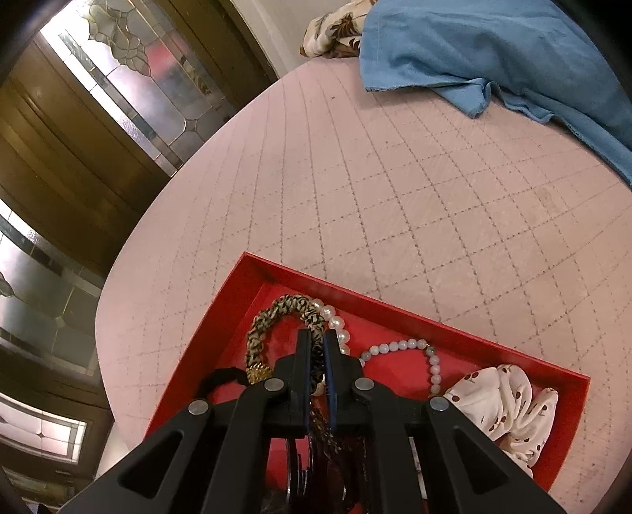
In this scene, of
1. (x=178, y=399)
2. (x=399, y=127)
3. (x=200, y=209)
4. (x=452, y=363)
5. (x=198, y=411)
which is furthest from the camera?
(x=200, y=209)

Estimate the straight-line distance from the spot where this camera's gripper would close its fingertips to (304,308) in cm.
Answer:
2.9

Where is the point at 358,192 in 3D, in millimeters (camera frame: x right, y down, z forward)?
(40, -70, 199)

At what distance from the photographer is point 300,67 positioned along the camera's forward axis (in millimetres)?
442

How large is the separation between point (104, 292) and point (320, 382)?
461mm

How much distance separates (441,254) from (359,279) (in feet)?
0.198

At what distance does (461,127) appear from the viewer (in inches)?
7.71

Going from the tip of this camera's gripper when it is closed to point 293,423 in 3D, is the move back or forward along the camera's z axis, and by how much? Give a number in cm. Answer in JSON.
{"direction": "back", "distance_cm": 6.9}

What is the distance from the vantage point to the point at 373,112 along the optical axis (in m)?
0.254

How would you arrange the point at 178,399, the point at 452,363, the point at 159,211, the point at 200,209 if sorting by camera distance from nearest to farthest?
the point at 452,363 < the point at 178,399 < the point at 200,209 < the point at 159,211

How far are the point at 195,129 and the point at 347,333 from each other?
857 mm

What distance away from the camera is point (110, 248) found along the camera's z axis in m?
0.598

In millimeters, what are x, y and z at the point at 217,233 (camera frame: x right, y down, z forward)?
(-101, -42, 244)

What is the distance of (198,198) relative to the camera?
30.3cm

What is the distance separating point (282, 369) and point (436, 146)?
236 millimetres

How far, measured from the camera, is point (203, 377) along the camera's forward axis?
15.3cm

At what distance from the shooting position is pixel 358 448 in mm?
87

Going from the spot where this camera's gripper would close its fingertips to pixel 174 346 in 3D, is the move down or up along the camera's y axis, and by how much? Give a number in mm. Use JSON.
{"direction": "down", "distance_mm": 32}

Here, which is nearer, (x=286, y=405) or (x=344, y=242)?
(x=286, y=405)

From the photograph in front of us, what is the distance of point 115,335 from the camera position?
25.4cm

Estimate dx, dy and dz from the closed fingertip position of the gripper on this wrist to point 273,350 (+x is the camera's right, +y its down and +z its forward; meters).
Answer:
(-0.026, 0.015, 0.025)

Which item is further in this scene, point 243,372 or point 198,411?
point 243,372

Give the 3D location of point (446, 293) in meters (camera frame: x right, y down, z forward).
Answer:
(0.085, 0.013, 0.136)

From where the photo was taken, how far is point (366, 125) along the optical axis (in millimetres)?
245

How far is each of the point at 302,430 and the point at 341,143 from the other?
26.6cm

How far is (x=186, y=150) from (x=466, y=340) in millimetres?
890

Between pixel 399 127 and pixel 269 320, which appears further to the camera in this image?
pixel 399 127
